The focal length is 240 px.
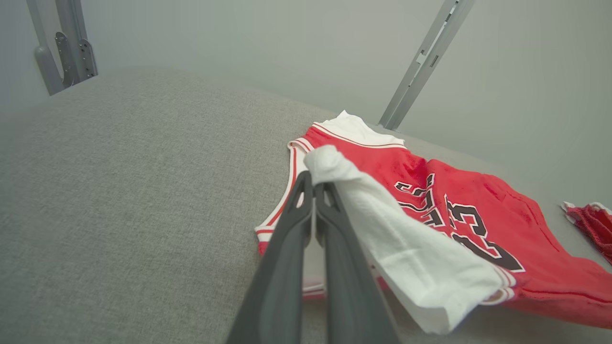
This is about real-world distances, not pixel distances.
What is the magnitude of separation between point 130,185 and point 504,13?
0.92 metres

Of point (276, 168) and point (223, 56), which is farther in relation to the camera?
point (223, 56)

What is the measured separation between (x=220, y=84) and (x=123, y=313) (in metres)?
0.37

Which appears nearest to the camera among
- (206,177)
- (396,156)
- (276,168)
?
(206,177)

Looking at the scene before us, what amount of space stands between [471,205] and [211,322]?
0.33m

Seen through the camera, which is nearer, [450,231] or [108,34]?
[450,231]

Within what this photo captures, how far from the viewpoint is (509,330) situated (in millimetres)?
213

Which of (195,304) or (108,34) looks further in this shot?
(108,34)

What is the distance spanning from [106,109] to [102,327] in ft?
0.84

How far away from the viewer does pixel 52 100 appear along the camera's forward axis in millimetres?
283

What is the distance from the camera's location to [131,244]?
0.582 feet

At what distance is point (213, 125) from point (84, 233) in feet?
0.59

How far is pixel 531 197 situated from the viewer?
0.44 meters

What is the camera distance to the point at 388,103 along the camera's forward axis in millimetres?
782

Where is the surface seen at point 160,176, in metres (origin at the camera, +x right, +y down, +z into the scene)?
(-0.144, 0.012, 0.228)

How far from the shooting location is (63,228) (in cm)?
17.1

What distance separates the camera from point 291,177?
0.27 m

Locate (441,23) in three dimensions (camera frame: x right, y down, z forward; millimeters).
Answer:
(377, -394, 632)

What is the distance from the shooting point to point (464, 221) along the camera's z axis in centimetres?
27.9

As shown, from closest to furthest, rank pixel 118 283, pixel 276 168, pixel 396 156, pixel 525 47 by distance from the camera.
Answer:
pixel 118 283 < pixel 276 168 < pixel 396 156 < pixel 525 47

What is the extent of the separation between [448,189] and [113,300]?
355 millimetres

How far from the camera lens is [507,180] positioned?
1.527 feet

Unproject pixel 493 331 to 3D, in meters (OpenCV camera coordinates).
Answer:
(0.178, 0.159, 0.208)
